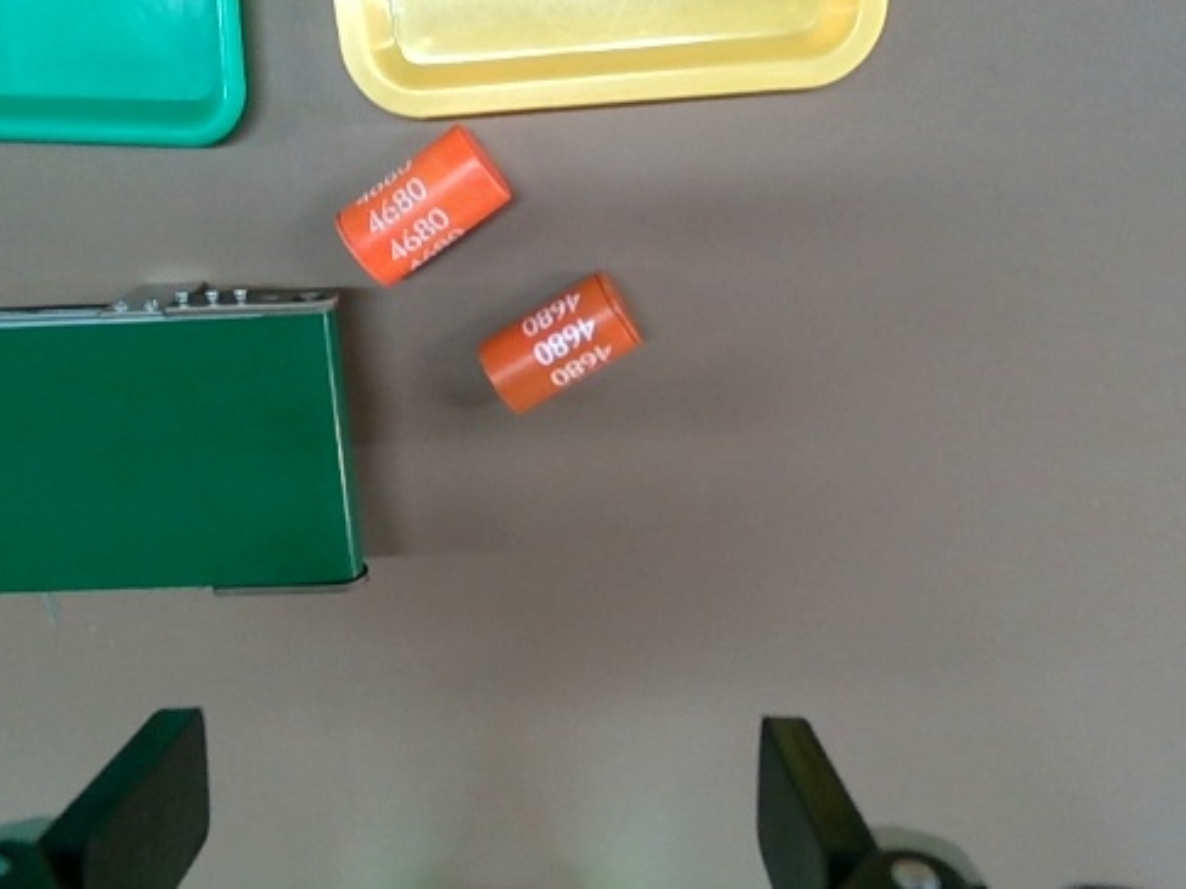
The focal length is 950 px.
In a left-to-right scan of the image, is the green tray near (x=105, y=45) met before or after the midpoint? before
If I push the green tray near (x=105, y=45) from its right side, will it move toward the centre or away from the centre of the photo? away from the centre
